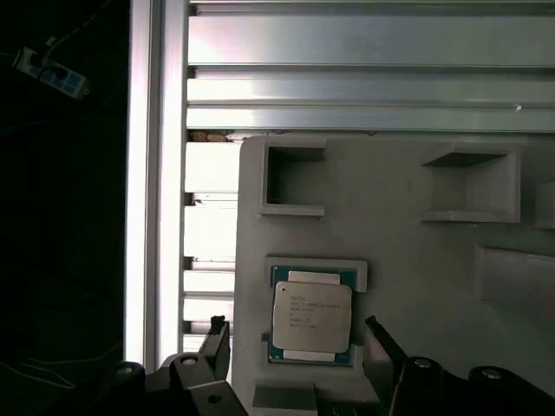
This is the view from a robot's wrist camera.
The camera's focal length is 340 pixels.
How much jaw opening does the grey holder at x=477, y=178 require?
around 4.6 cm
Guess how far the grey holder at x=477, y=178 is from the lens.
around 19.1 cm
